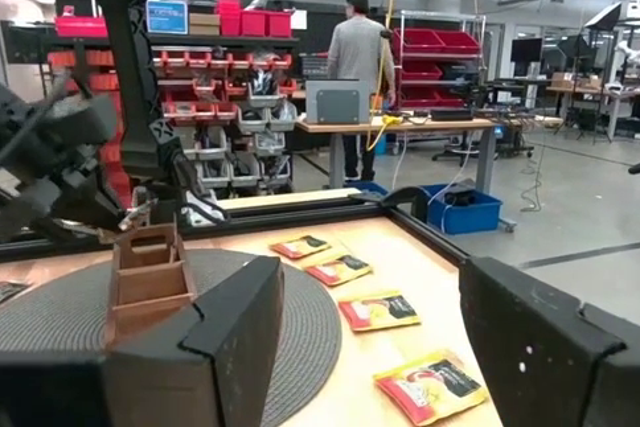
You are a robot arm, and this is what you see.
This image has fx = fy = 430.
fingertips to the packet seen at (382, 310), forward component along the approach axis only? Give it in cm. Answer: 29.6cm
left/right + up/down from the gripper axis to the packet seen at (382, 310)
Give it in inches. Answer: 1.8in right and 9.1in down
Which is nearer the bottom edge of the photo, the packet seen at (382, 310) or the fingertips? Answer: the packet seen at (382, 310)
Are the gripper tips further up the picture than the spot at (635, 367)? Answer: yes
